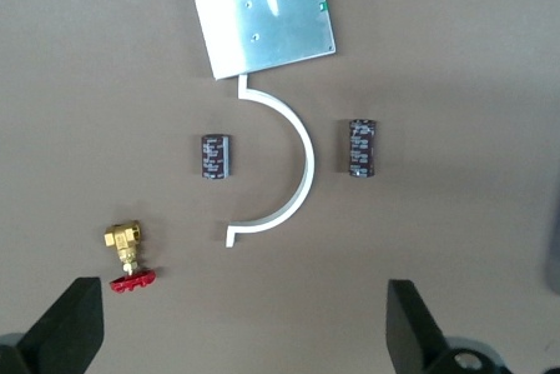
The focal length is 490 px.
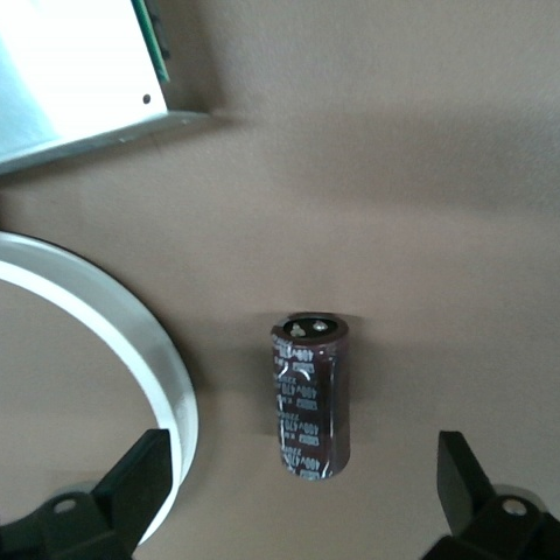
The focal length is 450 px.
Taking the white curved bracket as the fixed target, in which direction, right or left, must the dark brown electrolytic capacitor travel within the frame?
Left
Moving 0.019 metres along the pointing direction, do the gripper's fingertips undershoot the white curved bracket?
No
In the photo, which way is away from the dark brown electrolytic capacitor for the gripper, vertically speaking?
Down
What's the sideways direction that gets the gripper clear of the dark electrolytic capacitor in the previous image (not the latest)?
Left
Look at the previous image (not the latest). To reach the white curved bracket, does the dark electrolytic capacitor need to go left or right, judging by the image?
Left
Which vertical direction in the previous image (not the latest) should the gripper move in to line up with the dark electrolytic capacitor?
Up
